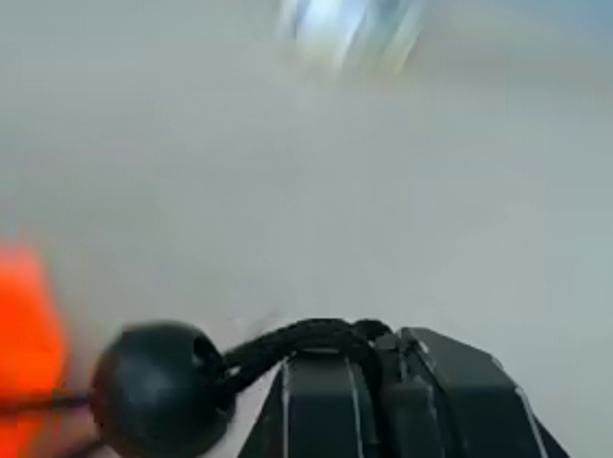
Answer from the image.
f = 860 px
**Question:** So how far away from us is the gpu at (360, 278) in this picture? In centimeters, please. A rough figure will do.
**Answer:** I can't find the gpu in this picture.

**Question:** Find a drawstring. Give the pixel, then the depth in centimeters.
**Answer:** (278, 345), 9 cm

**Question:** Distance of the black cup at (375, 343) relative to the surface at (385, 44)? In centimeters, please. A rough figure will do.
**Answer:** I don't see a black cup.

